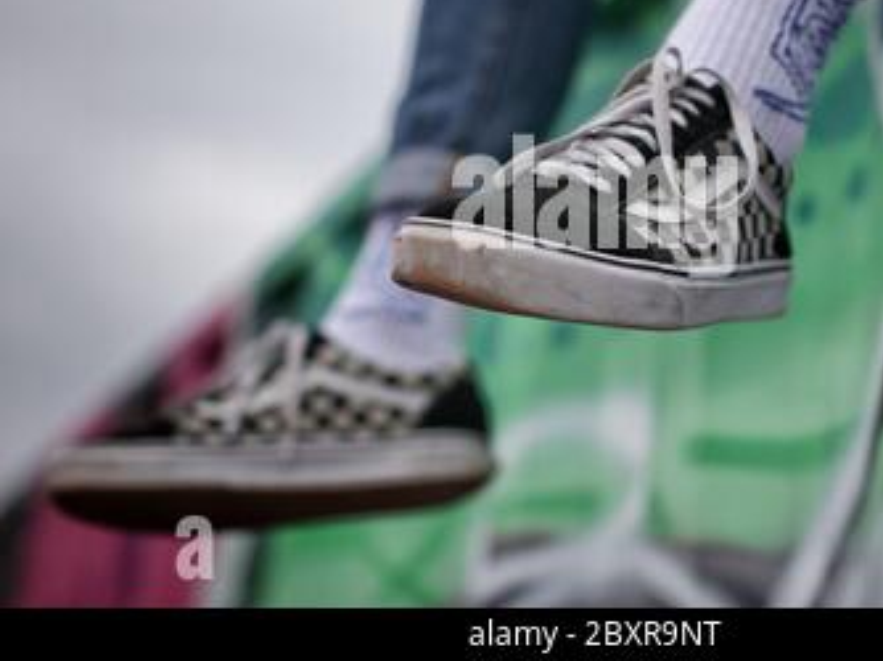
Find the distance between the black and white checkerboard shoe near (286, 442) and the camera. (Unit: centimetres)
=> about 114.6 cm
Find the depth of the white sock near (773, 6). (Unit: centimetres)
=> about 94.8 cm
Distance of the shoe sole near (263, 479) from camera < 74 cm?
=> no
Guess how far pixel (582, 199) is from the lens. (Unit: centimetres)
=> about 88.2 cm
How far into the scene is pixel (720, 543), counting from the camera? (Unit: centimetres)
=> about 147.6 cm
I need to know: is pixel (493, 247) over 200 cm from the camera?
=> no
